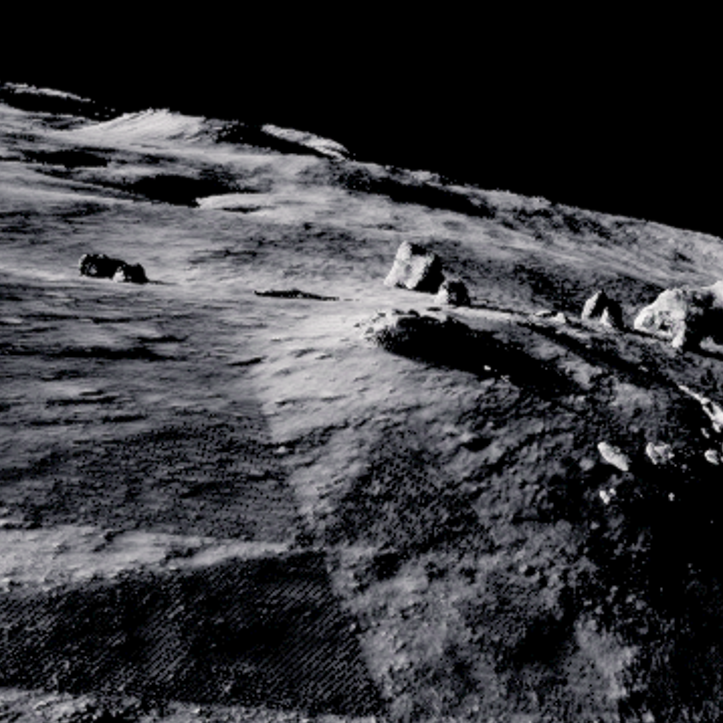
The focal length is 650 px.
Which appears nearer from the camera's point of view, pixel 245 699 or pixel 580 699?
pixel 245 699

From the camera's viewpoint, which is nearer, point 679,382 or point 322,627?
point 322,627

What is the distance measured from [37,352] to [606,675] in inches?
541

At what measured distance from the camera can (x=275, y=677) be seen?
26.2 feet

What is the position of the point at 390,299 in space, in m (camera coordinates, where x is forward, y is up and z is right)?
(47.79, 4.66, 2.36)

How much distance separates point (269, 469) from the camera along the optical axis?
13.6m

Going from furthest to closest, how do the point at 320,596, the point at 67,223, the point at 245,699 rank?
the point at 67,223, the point at 320,596, the point at 245,699

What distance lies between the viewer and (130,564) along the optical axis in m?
9.12

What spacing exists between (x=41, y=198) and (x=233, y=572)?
78.0m

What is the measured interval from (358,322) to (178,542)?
14.3 metres

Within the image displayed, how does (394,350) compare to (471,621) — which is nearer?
(471,621)

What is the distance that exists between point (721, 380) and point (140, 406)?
30.1 meters

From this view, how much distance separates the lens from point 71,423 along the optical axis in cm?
1309

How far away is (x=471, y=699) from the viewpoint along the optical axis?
28.8ft

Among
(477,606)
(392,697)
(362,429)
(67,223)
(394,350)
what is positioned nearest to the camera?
(392,697)

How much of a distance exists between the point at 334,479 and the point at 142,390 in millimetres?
5047

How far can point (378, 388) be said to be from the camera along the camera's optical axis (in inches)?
724

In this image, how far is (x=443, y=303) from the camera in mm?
48620

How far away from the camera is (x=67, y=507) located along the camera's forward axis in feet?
34.8

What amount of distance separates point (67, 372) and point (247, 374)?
4.36 m

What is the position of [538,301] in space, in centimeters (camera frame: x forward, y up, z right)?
(7678, 732, 2185)

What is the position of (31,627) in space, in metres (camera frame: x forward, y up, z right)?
(7.31, -2.54, -3.16)

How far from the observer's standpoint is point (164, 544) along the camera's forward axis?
1018 cm
